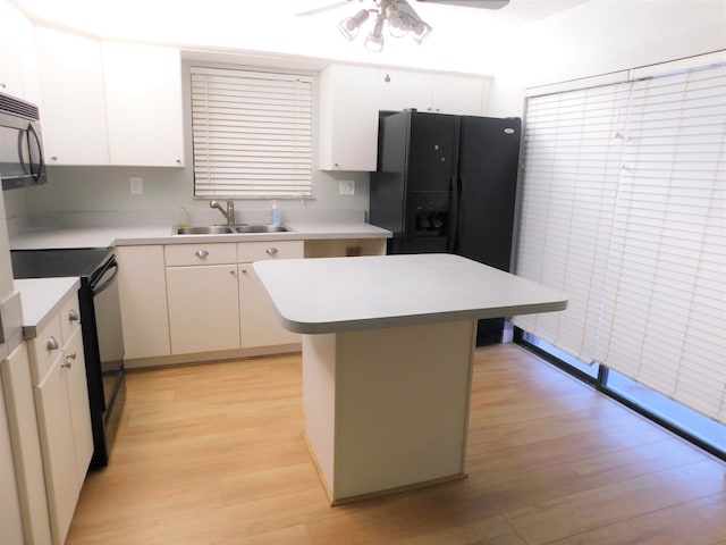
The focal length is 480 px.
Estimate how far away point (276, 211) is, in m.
3.673
